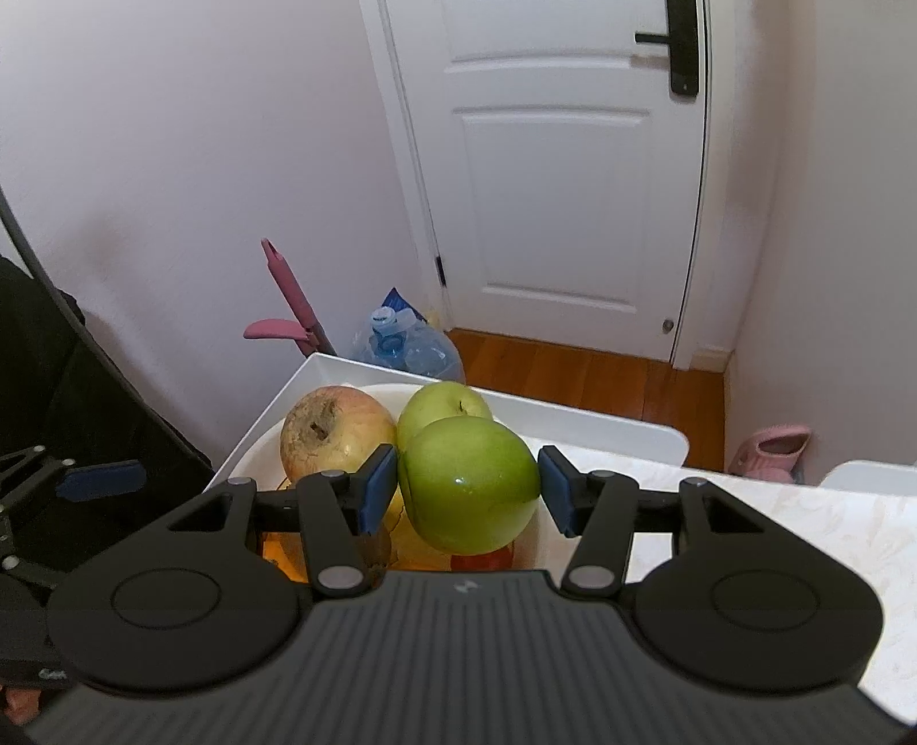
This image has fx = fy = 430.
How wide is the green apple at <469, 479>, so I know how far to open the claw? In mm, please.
Around 43 mm.
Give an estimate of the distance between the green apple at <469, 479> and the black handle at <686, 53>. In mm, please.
Around 968 mm.
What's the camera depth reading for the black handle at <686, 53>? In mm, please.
Around 644 mm.
